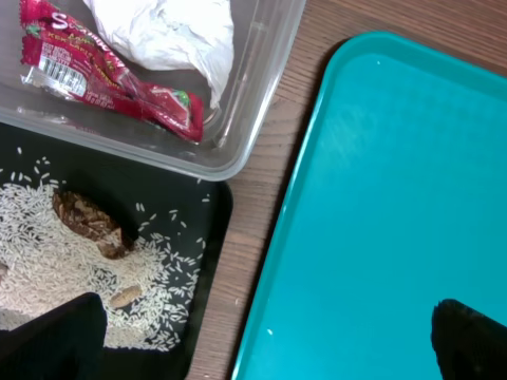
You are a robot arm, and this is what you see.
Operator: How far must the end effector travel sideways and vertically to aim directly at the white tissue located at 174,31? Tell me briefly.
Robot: Go 67 mm left and 68 mm up.
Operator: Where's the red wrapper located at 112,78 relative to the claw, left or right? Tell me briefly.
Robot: For the red wrapper located at 112,78, it's left.
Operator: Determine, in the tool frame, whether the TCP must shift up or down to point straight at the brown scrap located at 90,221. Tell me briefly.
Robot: The gripper should go down.
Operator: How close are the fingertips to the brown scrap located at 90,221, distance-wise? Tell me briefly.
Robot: Estimated at 215 mm.
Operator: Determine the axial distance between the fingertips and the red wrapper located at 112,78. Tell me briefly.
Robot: 169 mm along the approach axis.
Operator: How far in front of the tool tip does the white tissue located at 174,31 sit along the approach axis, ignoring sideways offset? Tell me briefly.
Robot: The white tissue located at 174,31 is 196 mm ahead.
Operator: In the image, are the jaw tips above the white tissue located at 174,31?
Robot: No.
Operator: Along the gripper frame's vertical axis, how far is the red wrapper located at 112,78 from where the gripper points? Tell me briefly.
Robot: Should be 39 mm up.
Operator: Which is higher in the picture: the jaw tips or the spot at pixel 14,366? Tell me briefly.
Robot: In the picture, the jaw tips appear higher than the spot at pixel 14,366.
